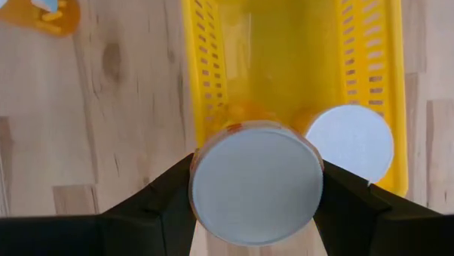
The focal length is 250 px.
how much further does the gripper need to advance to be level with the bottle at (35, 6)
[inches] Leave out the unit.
3.1
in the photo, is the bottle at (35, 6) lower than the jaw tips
no
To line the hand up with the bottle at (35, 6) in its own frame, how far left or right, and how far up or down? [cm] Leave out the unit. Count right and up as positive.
[-13.9, 7.0]
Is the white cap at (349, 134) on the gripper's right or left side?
right
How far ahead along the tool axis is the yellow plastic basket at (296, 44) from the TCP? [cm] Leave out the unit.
9.8
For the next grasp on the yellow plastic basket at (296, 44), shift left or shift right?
right
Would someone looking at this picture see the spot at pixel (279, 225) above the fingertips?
no
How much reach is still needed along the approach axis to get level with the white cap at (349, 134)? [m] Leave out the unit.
0.017
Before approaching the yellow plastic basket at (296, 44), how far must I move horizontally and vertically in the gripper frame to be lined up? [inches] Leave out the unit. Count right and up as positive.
[1.5, 1.8]
